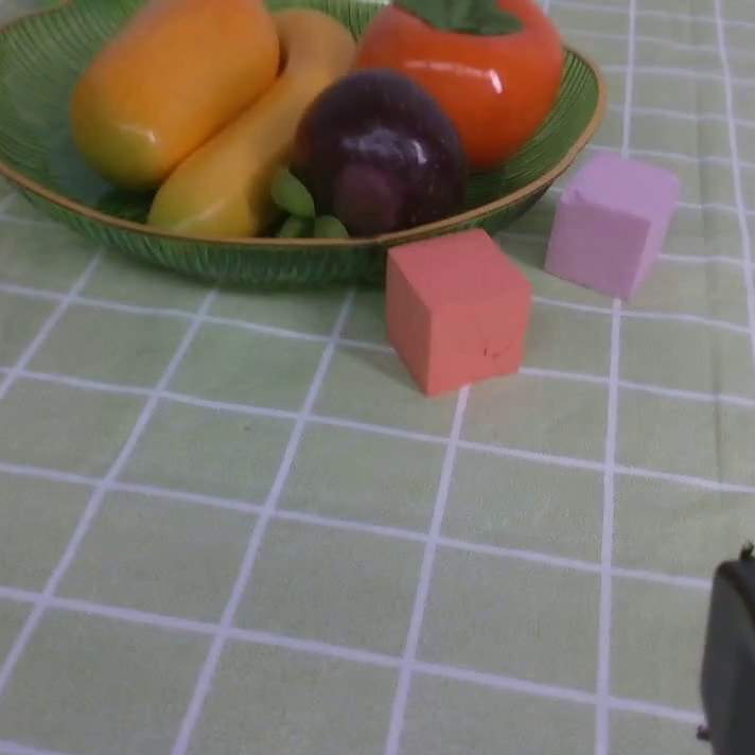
The z-distance from the camera to the eggplant is 320 mm.
From the image, the width of the eggplant is estimated at 60 mm.
